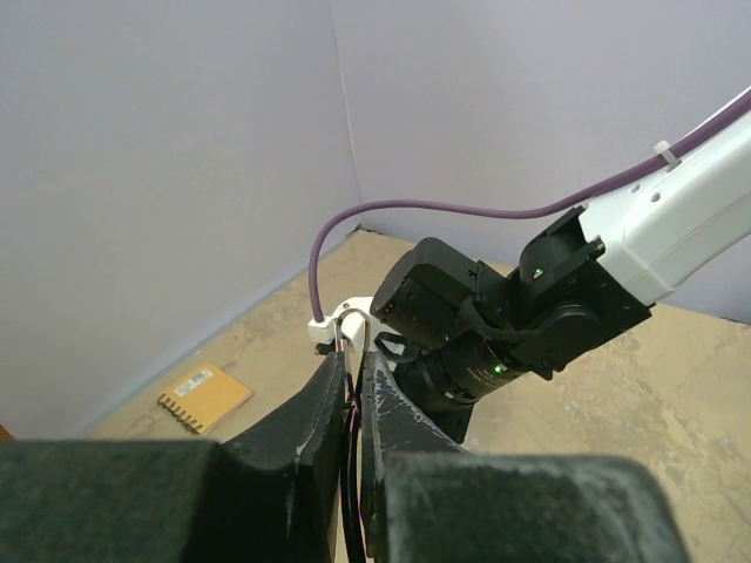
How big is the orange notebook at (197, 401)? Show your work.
Physical span: about 8.3 cm
Endpoints: (177, 418), (229, 375)
Apparent span = sqrt((229 - 177)^2 + (418 - 375)^2) = 67 px
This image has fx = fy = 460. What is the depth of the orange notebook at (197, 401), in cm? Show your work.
Distance = focal length * physical span / apparent span = 460 * 8.3 / 67 = 57.0 cm
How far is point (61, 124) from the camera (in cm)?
50.7
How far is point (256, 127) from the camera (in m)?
0.710
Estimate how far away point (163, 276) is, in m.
0.652
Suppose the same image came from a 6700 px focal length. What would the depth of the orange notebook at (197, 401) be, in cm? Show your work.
Distance = focal length * physical span / apparent span = 6700 * 8.3 / 67 = 830.0 cm
